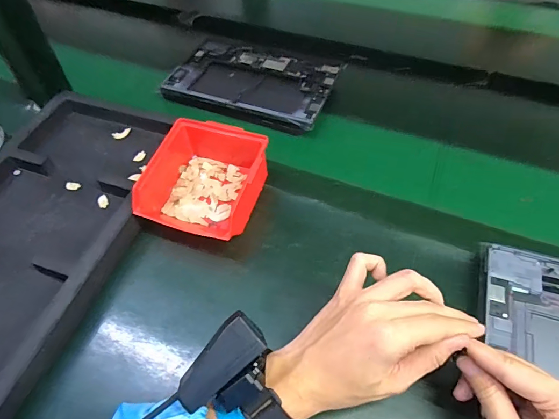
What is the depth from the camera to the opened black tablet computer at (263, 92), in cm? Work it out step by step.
Edges: (172, 71), (327, 99)
Physical size across the line of sight ≈ 25.4 cm
Size in pixels = √((327 - 172)² + (99 - 71)²) = 158 px
Focal length ≈ 370 px
Depth = focal length · physical size / size in pixels = 370 · 25.4 / 158 = 59.5 cm
